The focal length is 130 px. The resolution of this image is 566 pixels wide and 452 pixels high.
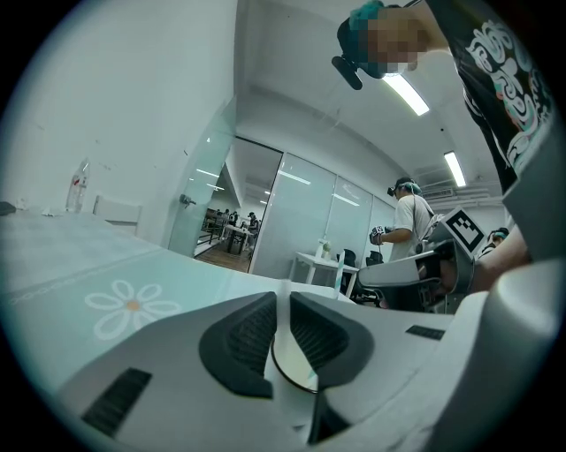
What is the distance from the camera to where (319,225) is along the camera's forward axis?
2.26 meters

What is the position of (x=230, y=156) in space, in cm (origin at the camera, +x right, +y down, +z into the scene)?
(-113.9, -150.0, 263.0)

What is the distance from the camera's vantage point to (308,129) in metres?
2.21

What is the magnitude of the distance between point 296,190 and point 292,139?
94.6 centimetres

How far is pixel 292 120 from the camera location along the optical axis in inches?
83.75

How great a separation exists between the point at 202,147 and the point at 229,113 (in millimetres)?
655

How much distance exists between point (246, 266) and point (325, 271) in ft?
5.77

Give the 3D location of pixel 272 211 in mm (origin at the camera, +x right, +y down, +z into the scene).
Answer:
(-148, -208, 2041)

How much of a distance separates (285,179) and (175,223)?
1661mm

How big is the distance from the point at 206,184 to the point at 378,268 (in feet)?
5.90

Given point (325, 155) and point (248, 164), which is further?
point (248, 164)

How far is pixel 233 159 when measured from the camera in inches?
110.04

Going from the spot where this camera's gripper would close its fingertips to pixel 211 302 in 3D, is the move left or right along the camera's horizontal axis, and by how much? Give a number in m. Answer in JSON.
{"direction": "left", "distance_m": 0.154}

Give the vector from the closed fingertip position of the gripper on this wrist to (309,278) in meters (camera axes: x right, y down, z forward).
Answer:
(0.310, 0.569, 1.350)

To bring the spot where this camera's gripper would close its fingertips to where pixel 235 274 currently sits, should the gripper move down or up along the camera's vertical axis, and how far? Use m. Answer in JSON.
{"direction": "down", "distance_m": 0.117}

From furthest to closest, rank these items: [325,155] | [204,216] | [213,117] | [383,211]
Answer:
[383,211] → [325,155] → [204,216] → [213,117]

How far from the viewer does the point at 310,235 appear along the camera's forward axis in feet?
7.23

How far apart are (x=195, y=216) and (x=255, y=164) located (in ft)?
6.53

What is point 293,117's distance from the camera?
6.987 feet

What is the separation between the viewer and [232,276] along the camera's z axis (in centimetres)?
39.8

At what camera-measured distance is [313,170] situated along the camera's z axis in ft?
7.37

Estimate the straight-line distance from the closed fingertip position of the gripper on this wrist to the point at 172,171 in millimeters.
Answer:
1262

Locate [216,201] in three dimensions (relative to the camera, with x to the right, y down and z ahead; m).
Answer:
(-1.911, -0.671, 3.595)

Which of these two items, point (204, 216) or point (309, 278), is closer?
point (309, 278)

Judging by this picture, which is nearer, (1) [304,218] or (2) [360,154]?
(1) [304,218]

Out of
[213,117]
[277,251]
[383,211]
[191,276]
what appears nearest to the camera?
[191,276]

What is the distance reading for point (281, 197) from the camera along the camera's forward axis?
2.08 metres
